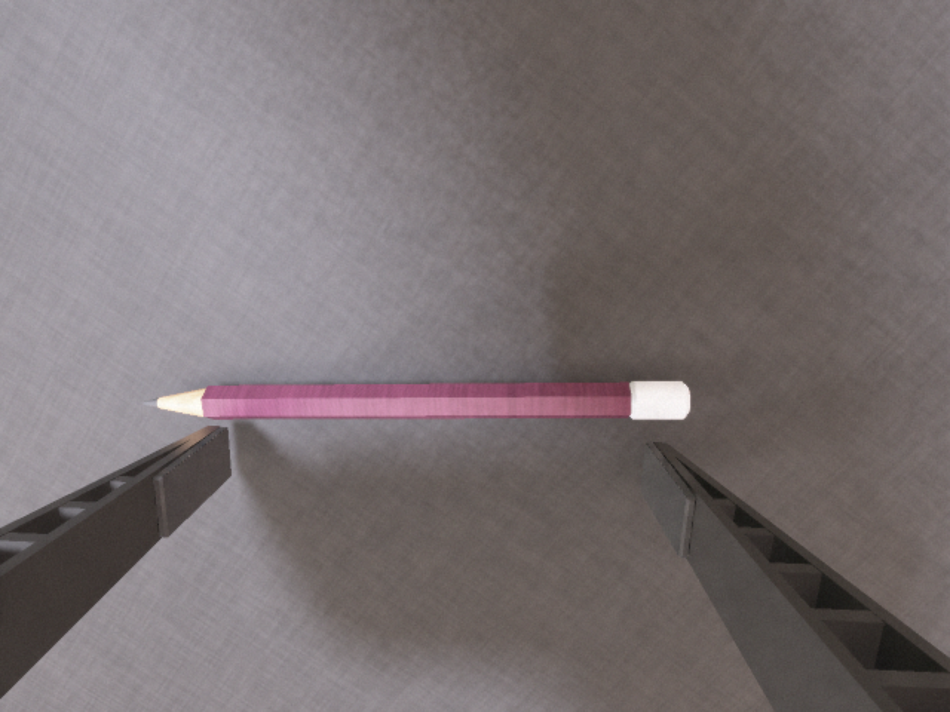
[INFO] fingertip advance needed to reach the surface at 129,643: 1.1 centimeters
[INFO] the surface at 261,616 camera depth: 14.8 centimeters
[INFO] the pencil/the surface at 233,359 closer to jaws: the pencil
[INFO] the surface at 129,643 horizontal side vs hand: left
[INFO] the surface at 261,616 horizontal side vs hand: left
